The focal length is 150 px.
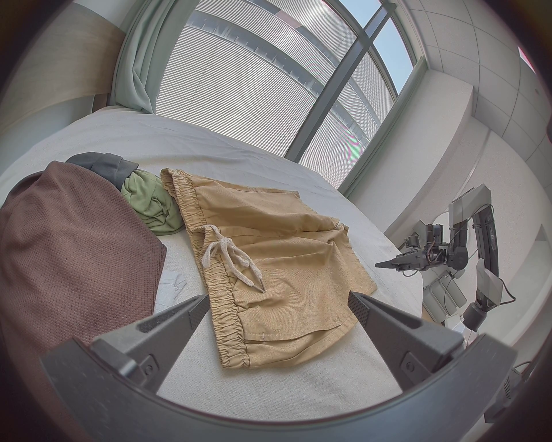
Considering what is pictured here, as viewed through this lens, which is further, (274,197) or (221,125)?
(221,125)

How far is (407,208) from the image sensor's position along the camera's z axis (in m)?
1.570

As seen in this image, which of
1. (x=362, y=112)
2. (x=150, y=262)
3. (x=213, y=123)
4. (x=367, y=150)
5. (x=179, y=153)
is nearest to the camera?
(x=150, y=262)

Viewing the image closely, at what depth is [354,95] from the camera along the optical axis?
1.162 metres

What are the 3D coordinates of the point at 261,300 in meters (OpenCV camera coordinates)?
(-0.019, 0.103, 0.179)

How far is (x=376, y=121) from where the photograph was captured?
4.823ft

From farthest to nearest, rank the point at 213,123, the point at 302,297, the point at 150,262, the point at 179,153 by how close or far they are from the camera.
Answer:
the point at 213,123 > the point at 179,153 > the point at 302,297 > the point at 150,262

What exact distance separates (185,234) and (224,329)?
0.508 ft

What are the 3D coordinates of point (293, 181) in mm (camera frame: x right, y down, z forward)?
(95, -214, 774)

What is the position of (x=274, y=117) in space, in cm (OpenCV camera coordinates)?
(-1.2, -90.2, 113.7)

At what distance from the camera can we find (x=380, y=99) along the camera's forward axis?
4.174 ft

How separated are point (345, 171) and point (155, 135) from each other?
2086mm

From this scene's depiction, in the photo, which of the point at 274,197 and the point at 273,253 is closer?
the point at 273,253

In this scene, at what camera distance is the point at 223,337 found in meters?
0.123

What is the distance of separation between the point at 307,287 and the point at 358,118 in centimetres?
194.7

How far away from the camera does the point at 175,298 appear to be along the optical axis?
136 mm

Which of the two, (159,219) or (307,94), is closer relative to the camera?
(159,219)

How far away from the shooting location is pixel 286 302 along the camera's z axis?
0.202 m

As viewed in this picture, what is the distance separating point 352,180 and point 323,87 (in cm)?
127.1

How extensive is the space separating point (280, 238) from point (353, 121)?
6.035ft

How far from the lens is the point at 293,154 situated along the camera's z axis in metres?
1.424

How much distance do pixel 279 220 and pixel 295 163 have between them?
4.058 ft

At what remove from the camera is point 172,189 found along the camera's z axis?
8.37 inches
